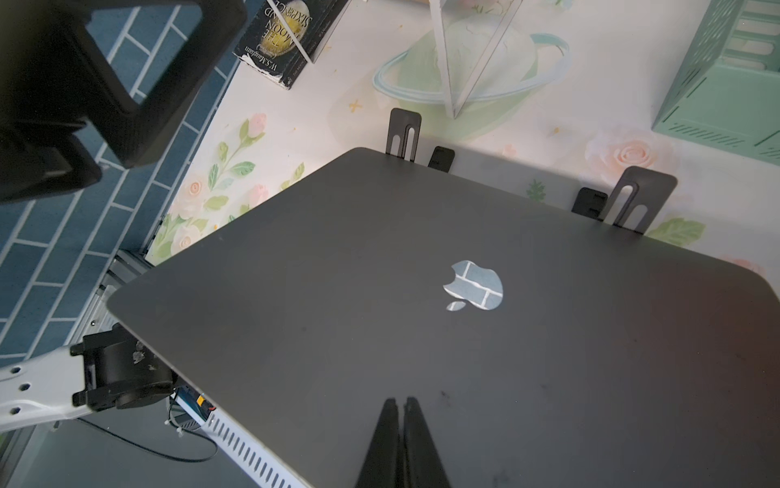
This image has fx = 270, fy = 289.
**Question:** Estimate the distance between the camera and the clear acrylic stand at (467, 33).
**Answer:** around 416 millimeters

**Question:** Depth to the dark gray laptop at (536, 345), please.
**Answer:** around 128 millimeters

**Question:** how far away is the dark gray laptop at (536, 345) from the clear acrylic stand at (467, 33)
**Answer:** around 455 millimeters

